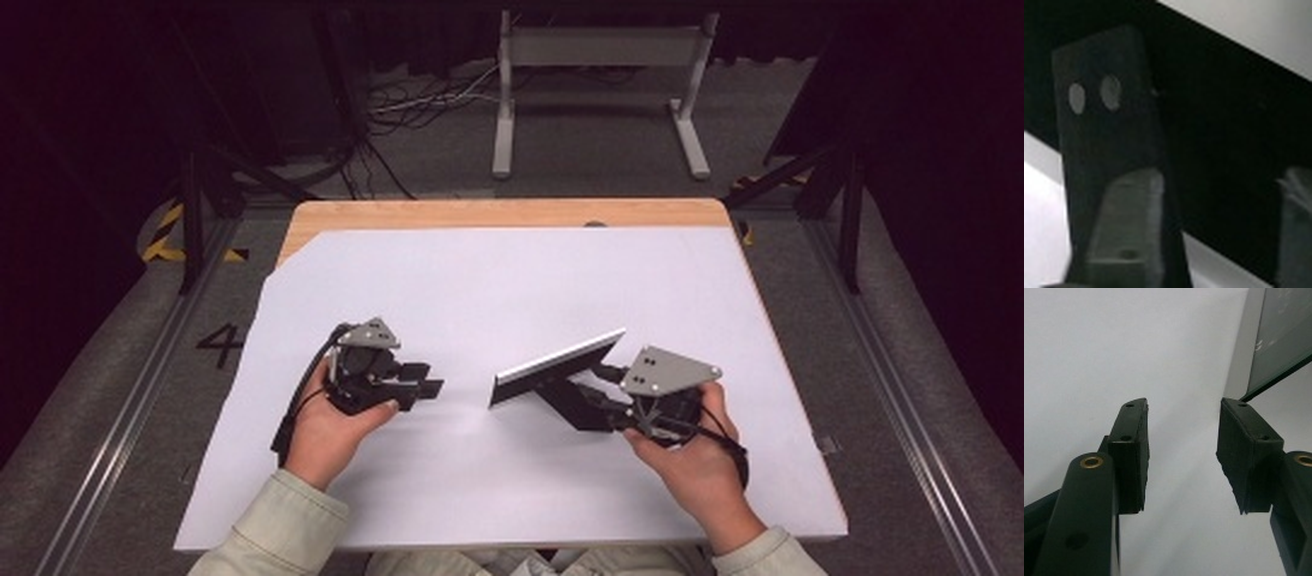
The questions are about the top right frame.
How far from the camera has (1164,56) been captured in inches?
4.53

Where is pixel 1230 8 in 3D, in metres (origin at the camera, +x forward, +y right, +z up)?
(0.110, 0.012, 0.027)

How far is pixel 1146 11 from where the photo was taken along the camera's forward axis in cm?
12.4

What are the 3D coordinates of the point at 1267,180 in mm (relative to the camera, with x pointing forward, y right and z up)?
(140, 25, -9)

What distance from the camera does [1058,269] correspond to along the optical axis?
20.5 cm

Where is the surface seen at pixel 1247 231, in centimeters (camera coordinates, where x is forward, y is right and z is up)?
(16.7, 2.4, -2.7)

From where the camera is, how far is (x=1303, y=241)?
88mm

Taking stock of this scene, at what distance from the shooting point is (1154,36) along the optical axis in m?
0.112

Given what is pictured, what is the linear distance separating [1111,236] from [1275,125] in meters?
0.047

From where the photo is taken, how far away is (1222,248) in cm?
18.4

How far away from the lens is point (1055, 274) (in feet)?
0.665

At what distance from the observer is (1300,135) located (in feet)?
0.342

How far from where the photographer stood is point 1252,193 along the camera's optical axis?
149 millimetres
